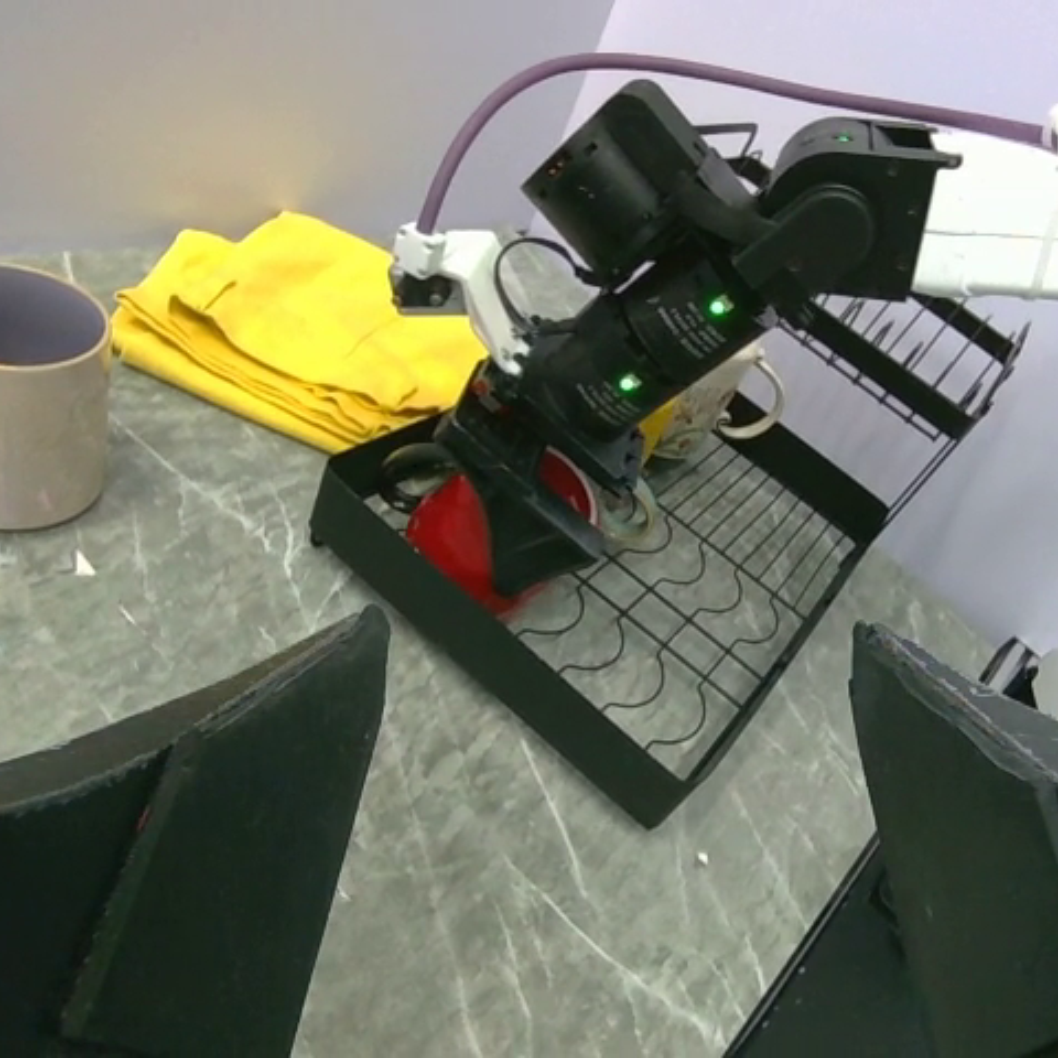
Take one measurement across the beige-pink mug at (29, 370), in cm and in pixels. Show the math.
Actual span ≈ 13.5 cm
Edges: (29, 270), (29, 527)
Apparent span = 527 - 270 = 257 px
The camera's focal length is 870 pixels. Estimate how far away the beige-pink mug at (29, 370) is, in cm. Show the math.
Depth = focal length × actual span / apparent span = 870 × 13.5 / 257 = 45.7 cm
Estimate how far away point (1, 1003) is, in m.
0.066
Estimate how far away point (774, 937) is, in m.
0.495
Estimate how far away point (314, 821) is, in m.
0.118
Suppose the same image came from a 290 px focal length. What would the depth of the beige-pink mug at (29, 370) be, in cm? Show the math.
Depth = focal length × actual span / apparent span = 290 × 13.5 / 257 = 15.2 cm
